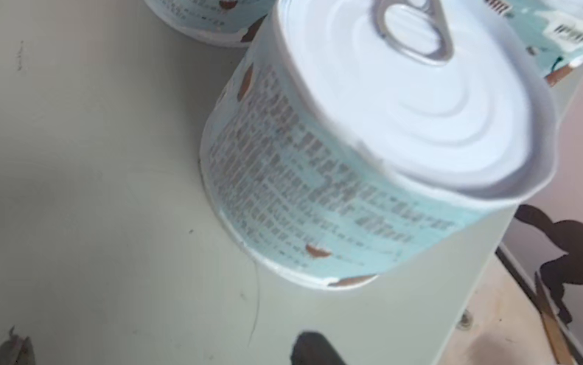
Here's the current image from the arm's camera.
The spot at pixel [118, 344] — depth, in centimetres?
approximately 12.9 cm

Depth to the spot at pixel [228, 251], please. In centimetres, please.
approximately 15.6 cm

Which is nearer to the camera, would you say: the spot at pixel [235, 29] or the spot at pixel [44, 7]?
the spot at pixel [44, 7]

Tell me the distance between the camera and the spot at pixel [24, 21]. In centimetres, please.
approximately 15.1 cm

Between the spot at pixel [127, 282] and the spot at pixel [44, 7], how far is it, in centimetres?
approximately 9.6 cm

